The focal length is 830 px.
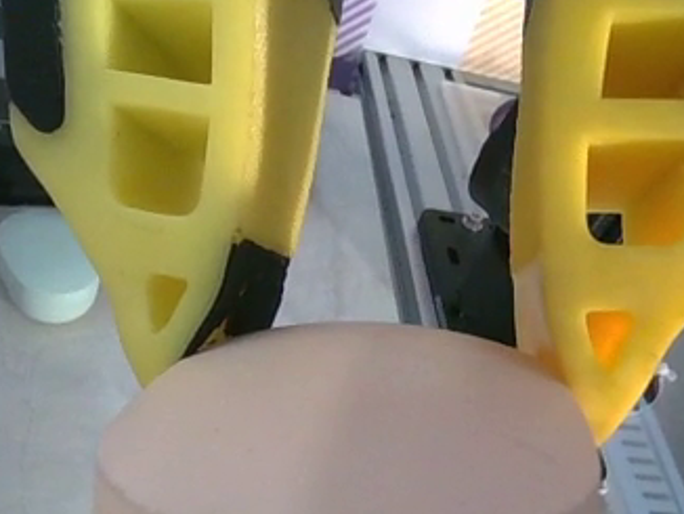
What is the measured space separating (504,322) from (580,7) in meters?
0.360

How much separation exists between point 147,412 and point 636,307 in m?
0.047

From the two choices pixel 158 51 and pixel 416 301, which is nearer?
pixel 158 51

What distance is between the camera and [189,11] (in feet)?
0.266

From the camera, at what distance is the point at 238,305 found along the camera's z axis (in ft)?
0.292

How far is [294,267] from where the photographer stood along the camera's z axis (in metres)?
0.468

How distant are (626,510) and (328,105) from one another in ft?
1.145

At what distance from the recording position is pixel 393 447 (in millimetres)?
63

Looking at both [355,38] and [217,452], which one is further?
[355,38]

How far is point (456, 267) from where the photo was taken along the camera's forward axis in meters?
0.496

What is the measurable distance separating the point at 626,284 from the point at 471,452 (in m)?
0.027

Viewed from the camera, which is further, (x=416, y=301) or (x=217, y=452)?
(x=416, y=301)

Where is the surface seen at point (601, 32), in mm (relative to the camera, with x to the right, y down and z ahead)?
(24, -21, 74)

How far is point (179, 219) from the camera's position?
0.084 m

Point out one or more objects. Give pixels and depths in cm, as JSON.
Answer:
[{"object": "mint case", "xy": [45, 267], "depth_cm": 38.3}]

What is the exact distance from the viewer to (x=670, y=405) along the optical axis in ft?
1.538

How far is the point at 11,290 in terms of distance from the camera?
0.386 m

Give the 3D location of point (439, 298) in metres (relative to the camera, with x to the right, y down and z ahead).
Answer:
(0.056, 0.024, 0.474)
